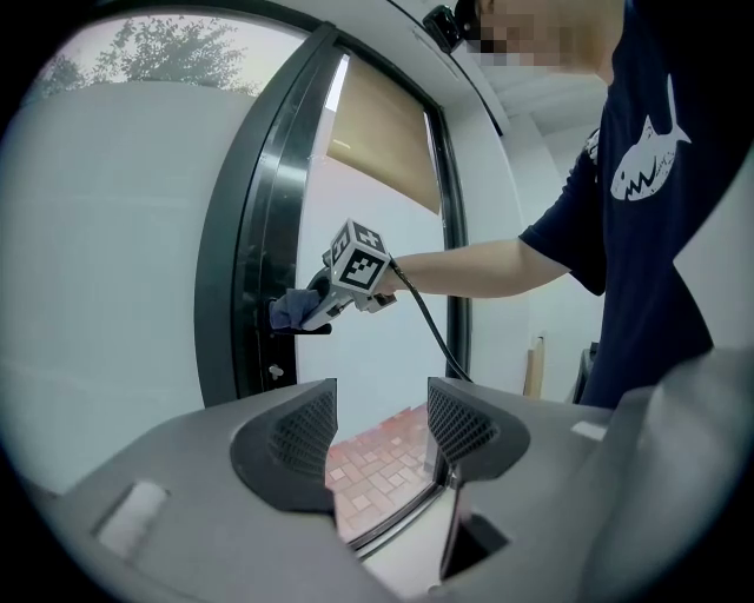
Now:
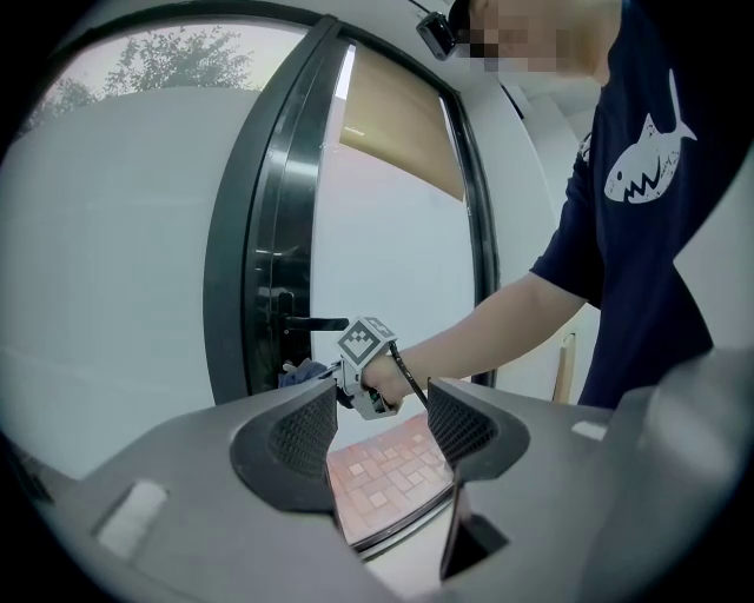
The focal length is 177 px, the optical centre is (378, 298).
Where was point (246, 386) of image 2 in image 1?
[236, 390]
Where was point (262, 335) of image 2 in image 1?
[250, 339]
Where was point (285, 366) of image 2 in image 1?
[271, 369]
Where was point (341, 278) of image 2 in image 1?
hidden
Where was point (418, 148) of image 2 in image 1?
[400, 163]
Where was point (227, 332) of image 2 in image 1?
[217, 336]
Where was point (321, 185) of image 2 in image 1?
[307, 196]
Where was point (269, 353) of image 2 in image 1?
[256, 358]
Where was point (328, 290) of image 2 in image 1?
hidden
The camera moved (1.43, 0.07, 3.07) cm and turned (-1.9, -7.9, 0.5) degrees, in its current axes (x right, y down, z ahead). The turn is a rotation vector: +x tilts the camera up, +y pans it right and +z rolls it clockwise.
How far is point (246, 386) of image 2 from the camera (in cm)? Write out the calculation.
Match in image 1: (236, 390)
Lens distortion: too large to triangulate
Depth ≈ 24.9 cm
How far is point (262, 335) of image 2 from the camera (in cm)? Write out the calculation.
Match in image 1: (250, 339)
Lens distortion: too large to triangulate
Depth ≈ 28.0 cm
